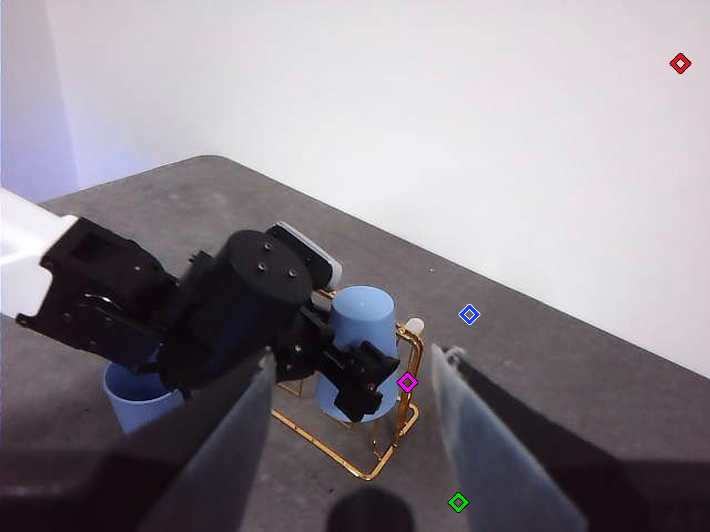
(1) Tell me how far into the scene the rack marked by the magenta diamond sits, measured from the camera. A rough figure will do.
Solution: 22 in
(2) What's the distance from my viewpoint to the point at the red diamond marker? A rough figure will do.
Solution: 25 in
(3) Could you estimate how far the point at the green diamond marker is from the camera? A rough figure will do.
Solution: 22 in
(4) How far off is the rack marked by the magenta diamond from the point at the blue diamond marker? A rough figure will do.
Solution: 12 in
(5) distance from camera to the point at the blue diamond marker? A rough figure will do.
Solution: 32 in
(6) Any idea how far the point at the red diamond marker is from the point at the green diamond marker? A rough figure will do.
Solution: 24 in
